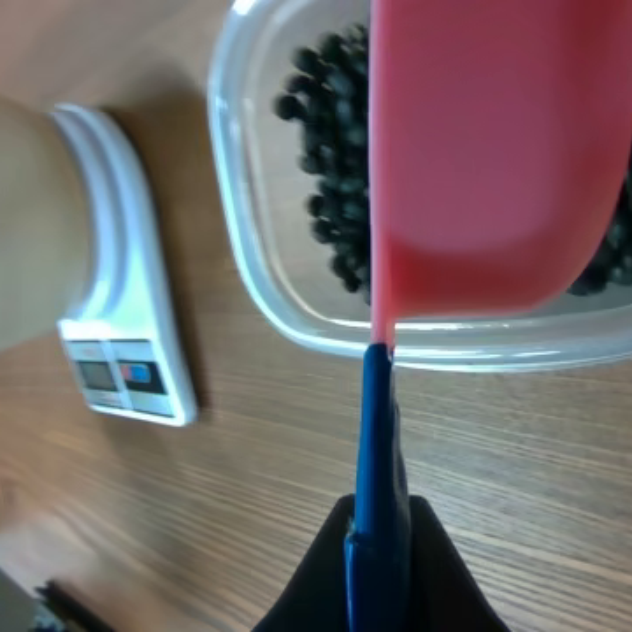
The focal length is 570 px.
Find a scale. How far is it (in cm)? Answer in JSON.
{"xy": [116, 330], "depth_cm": 39.0}
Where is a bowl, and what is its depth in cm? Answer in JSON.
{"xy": [592, 330], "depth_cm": 12.7}
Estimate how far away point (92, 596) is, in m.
0.62
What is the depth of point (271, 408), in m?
0.33
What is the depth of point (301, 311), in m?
0.19
